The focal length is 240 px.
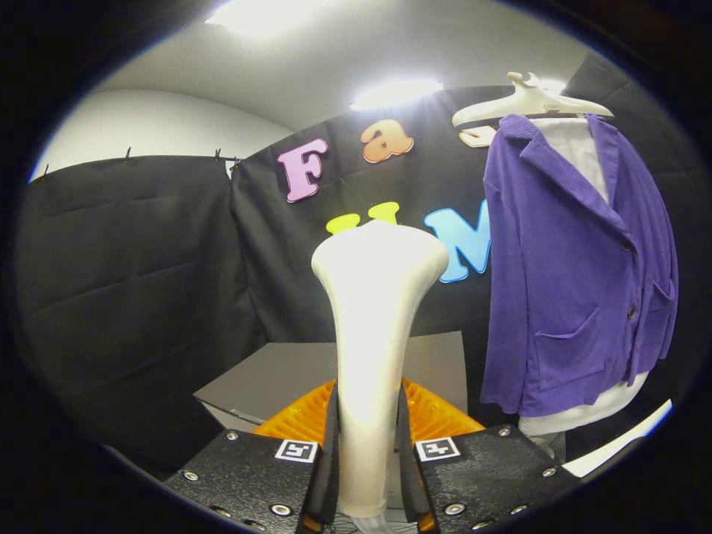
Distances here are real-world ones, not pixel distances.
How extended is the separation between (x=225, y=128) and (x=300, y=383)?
2379 mm

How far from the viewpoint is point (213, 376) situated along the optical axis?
83.8cm

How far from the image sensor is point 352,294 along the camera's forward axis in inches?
5.03

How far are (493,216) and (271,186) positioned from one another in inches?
41.44

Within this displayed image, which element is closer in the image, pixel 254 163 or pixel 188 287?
pixel 188 287

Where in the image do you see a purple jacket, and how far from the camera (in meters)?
(573, 274), 0.244 meters

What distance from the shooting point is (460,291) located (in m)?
0.84

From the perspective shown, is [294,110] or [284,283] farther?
[294,110]

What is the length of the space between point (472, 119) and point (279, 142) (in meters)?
1.07

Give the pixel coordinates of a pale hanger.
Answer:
[529, 104]

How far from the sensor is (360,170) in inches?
37.81

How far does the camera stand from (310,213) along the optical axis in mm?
1038

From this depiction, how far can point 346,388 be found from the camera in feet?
0.36

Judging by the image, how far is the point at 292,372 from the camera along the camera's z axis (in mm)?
444

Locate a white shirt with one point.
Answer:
[581,152]

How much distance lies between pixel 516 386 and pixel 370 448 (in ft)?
1.25

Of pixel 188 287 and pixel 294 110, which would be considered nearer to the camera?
pixel 188 287

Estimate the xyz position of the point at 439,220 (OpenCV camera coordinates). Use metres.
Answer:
(0.308, -0.201, 0.853)

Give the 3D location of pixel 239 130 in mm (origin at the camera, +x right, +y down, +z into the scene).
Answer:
(-1131, -1508, 1782)

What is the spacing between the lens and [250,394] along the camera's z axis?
1.232ft
